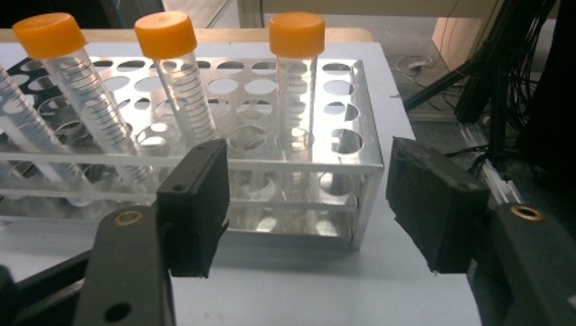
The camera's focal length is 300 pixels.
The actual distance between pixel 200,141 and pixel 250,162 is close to 2.8 cm.
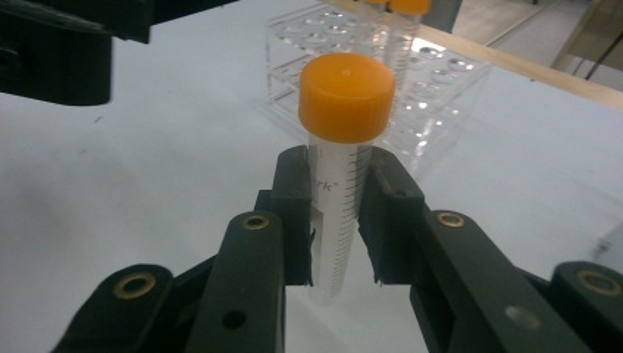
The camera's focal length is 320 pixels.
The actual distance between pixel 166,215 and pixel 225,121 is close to 10.4 cm.
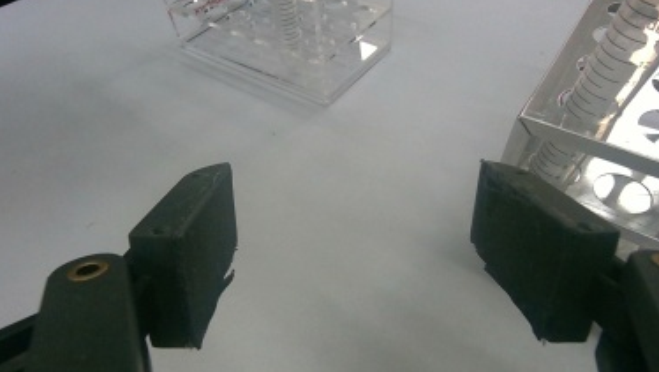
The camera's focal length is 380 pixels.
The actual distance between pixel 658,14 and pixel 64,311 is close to 13.9 cm.
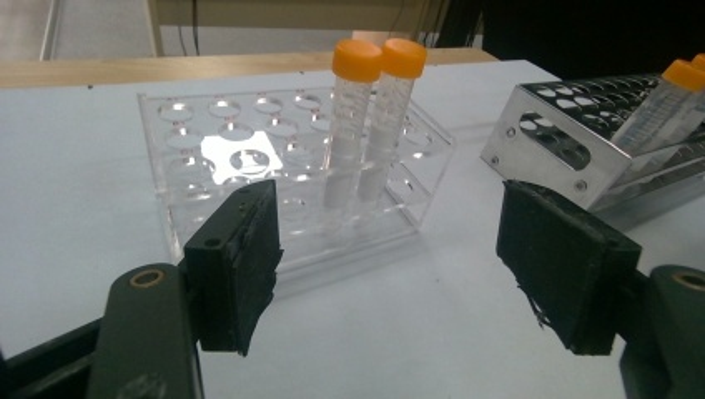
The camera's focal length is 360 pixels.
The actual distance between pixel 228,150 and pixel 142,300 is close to 11.4 cm.
